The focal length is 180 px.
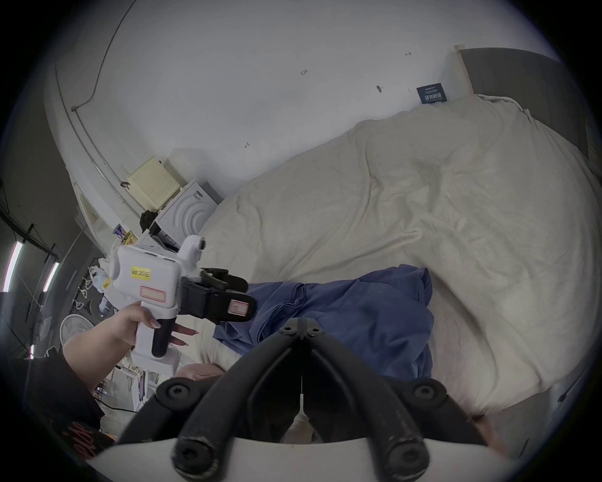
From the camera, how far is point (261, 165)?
50.51 inches

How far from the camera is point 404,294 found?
17.7 cm

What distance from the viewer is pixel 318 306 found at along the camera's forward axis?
0.27 metres

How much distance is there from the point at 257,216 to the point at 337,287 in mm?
496

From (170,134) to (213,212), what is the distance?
0.95m

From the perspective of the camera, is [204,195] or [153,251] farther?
[204,195]

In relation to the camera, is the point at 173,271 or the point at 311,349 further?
the point at 173,271

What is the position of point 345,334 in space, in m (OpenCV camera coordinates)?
(0.055, 0.114, 0.196)

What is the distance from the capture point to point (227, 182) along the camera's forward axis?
1.49m

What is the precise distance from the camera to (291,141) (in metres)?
1.09

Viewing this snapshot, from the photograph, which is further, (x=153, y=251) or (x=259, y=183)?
(x=259, y=183)

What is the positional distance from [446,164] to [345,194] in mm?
275

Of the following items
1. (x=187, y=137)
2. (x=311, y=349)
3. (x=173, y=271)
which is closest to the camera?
(x=311, y=349)

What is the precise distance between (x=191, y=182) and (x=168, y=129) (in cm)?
60.8

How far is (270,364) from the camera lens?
0.06m

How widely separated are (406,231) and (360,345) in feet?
0.68

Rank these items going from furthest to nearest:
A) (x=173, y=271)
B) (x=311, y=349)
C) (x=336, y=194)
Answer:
(x=336, y=194) > (x=173, y=271) > (x=311, y=349)

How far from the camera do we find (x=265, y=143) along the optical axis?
1136mm

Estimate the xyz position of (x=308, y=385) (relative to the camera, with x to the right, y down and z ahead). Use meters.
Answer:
(0.004, 0.079, 0.077)

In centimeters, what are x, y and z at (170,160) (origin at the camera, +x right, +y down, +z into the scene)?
(-134.4, -83.0, 139.7)

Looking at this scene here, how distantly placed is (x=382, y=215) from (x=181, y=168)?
1.90 meters

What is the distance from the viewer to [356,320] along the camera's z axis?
0.20 meters

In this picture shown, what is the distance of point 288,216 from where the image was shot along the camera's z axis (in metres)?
0.54
